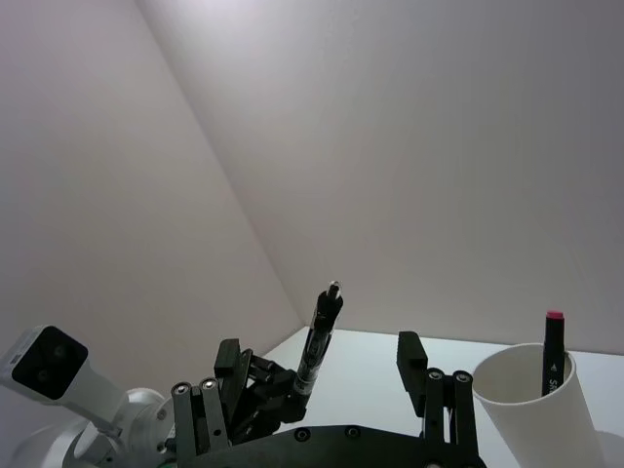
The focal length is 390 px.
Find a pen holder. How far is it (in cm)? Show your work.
Position in the image: (547, 431)
Edge pixels: (495, 426), (584, 399)
Size in pixels = √((584 − 495)² + (426 − 399)²) = 93 px
Real size ≈ 7.3 cm
Distance from the camera = focal length × real size / size in pixels = 390 × 7.3 / 93 = 30.6 cm
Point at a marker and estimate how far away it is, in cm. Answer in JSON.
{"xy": [553, 338], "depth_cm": 33.0}
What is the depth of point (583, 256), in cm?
43.4
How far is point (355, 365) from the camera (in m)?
0.743
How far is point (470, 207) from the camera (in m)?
0.520
